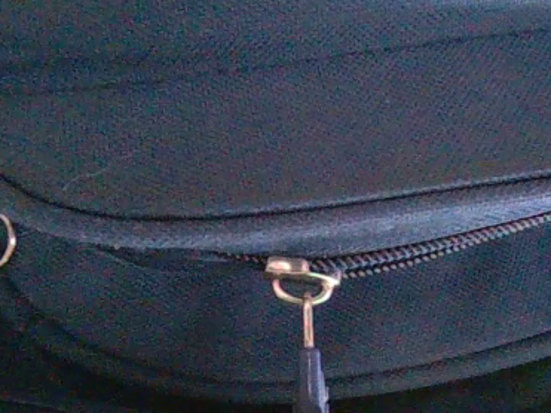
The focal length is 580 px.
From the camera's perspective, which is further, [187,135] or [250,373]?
[250,373]

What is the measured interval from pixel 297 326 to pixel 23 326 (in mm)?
56

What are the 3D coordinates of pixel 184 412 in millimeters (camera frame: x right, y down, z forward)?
(-19, 43, 120)

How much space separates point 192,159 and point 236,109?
11 millimetres

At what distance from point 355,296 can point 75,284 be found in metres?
0.056

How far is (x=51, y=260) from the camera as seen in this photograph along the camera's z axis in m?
0.115

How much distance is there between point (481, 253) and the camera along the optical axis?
11.7cm

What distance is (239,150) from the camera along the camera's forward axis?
3.71 inches

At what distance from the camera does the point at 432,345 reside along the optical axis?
116mm

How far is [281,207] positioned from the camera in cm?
9.2

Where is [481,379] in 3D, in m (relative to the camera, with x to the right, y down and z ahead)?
(0.044, 0.037, 0.119)

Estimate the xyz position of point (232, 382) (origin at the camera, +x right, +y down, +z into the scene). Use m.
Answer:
(-0.009, 0.036, 0.117)

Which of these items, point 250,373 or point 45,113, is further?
point 250,373

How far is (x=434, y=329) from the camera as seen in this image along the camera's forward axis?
0.381 ft

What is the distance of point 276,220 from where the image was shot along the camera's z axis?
0.300 ft

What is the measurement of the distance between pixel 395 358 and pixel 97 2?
8.5 cm

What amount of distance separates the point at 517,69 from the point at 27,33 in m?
0.083

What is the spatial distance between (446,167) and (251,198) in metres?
0.033

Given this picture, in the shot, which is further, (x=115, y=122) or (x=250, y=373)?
(x=250, y=373)

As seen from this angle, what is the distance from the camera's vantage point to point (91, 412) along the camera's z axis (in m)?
0.118

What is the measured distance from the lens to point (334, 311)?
11.5 centimetres
